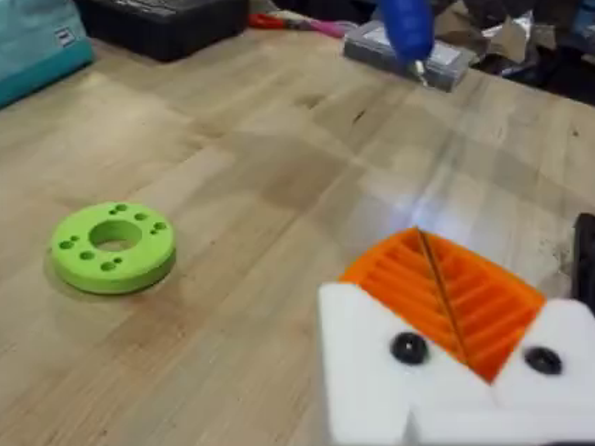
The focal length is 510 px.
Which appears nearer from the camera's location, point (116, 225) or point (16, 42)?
point (116, 225)

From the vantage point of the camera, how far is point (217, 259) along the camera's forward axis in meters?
0.414

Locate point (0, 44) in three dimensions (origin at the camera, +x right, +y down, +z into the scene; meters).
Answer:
(-0.310, -0.187, 0.535)

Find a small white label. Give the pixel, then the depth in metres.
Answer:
[62,38], 0.617 metres

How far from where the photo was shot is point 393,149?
61.5 centimetres

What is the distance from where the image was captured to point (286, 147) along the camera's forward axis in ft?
1.895

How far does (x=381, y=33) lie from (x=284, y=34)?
0.166 metres

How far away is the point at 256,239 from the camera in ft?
1.447

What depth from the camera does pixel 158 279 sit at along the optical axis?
380 millimetres

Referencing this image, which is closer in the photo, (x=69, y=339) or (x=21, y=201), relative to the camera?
(x=69, y=339)

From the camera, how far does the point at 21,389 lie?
0.298 meters

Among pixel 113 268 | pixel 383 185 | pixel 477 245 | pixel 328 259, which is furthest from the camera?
pixel 383 185

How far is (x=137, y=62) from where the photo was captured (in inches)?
27.28

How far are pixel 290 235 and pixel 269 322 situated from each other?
10.4 centimetres

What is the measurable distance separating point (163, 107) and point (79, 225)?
0.255m

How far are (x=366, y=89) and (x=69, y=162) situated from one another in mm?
437

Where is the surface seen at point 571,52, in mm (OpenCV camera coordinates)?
(957, -593, 1795)

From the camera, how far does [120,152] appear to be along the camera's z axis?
514mm
